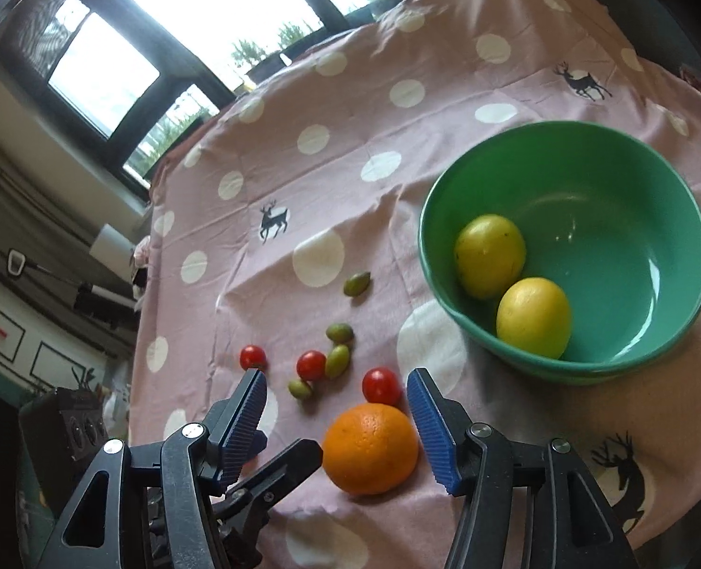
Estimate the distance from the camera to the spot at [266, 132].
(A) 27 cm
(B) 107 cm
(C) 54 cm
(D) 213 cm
C
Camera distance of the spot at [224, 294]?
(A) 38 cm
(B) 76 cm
A
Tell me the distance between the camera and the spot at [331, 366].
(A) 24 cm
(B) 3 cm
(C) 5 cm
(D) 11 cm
A
